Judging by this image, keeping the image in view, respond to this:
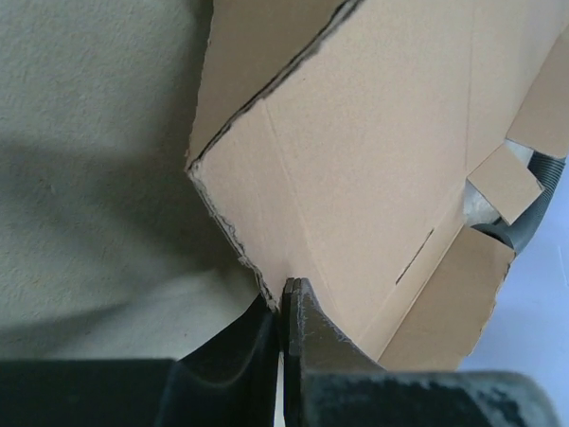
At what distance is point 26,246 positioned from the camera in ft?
0.34

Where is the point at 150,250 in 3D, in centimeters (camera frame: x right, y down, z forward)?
(-4.2, 1.2, 13.2)

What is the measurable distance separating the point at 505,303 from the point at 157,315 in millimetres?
638

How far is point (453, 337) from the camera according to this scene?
1.032ft

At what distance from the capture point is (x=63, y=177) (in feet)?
0.34

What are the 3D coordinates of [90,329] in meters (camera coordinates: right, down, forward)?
(-0.058, 0.035, 0.126)

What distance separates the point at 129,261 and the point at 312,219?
0.08 metres

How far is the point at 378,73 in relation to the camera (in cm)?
18.1

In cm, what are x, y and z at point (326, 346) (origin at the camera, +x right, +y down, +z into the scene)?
(0.9, 2.9, 8.7)

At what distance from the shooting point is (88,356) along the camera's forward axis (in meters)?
0.13

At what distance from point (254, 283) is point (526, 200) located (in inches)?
11.33

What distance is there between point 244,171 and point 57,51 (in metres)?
0.06

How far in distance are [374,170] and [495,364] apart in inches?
22.66

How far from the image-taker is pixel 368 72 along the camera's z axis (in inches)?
6.92

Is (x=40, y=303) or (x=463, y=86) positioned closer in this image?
(x=40, y=303)

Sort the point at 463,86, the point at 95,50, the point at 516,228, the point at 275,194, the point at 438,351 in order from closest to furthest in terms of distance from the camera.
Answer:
the point at 95,50
the point at 275,194
the point at 463,86
the point at 438,351
the point at 516,228

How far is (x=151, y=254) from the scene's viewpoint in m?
0.13

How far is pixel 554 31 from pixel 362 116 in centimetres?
34.1

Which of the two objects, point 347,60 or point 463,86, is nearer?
point 347,60

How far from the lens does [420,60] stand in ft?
0.68

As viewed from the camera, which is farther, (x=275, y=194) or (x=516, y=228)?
(x=516, y=228)

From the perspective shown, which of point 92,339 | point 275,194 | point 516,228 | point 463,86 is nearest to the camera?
point 92,339

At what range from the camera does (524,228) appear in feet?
1.70
